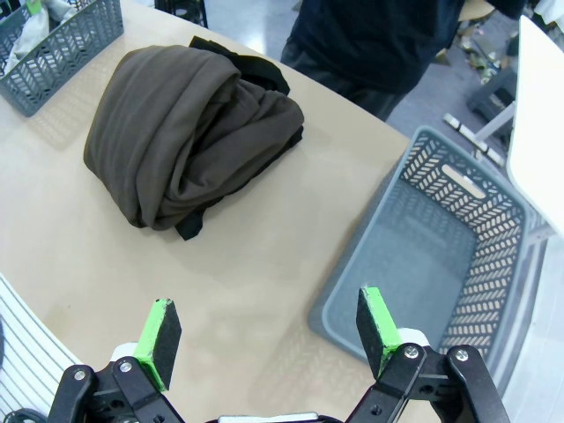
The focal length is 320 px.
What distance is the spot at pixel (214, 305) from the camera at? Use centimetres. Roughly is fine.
~41 centimetres.

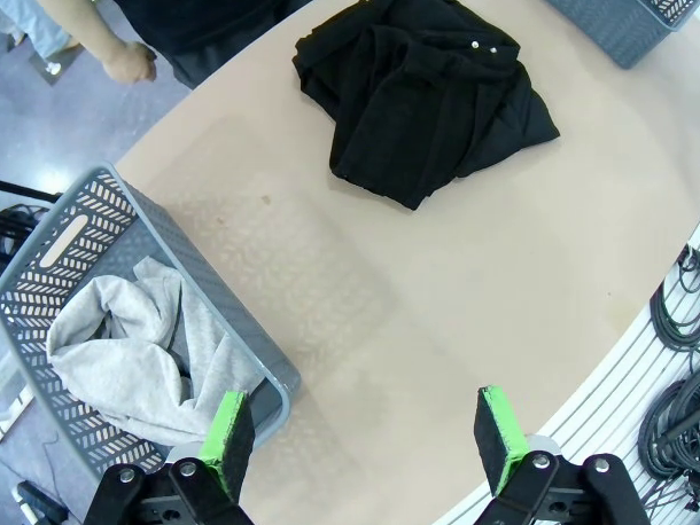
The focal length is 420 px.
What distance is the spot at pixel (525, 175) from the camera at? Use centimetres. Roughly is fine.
~45 centimetres.

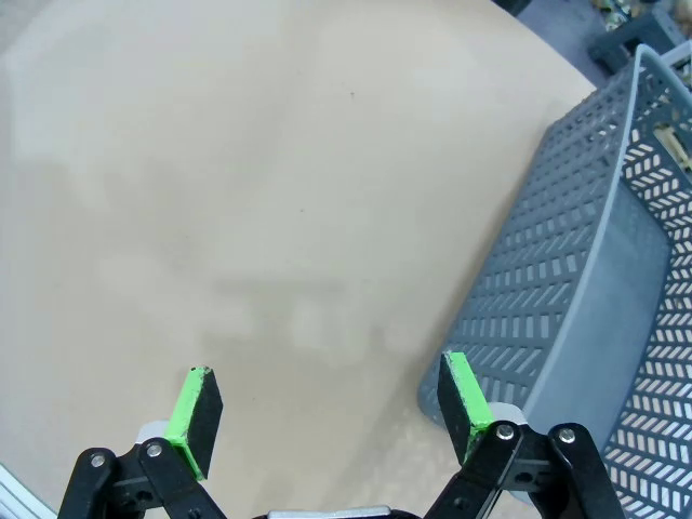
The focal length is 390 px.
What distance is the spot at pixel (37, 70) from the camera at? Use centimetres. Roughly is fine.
~23 centimetres.

